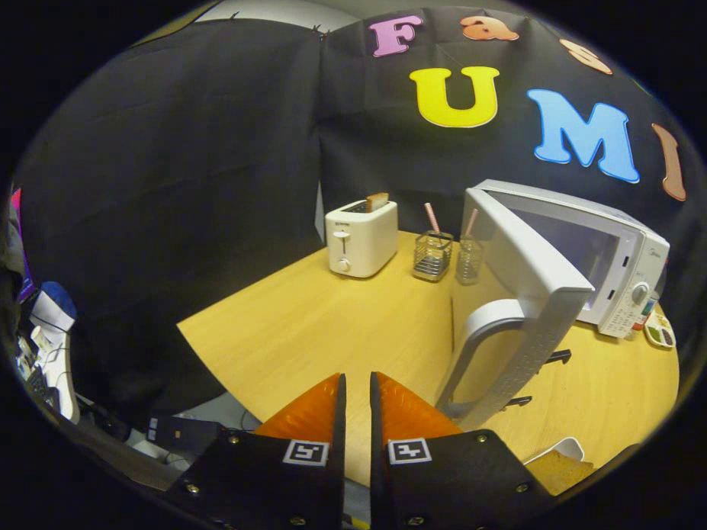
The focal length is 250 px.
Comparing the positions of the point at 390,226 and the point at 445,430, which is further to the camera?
the point at 390,226

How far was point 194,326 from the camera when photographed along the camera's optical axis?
0.416 metres

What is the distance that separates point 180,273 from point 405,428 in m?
0.804

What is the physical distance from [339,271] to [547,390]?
48.3 cm

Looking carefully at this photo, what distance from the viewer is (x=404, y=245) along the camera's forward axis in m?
0.749

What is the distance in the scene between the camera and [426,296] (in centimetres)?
48.6

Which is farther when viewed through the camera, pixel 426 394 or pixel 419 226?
pixel 419 226

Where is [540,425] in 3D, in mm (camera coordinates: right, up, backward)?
(234, -225, -177)

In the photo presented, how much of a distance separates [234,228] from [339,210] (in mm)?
417

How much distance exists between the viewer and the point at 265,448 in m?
0.057

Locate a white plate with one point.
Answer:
(568, 448)

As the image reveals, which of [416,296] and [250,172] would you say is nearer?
[416,296]

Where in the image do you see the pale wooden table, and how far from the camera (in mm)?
(322, 322), 427 mm

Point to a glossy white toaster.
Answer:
[361,238]

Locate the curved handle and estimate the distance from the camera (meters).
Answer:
(483, 319), 0.131 meters

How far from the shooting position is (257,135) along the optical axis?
692 millimetres

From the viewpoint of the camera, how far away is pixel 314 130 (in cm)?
84.8

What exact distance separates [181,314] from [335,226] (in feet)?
2.063

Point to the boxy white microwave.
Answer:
(597, 253)

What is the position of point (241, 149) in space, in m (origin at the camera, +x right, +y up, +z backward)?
(-0.364, 0.433, -0.674)

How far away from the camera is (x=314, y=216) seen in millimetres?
1007

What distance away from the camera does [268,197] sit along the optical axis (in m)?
0.817
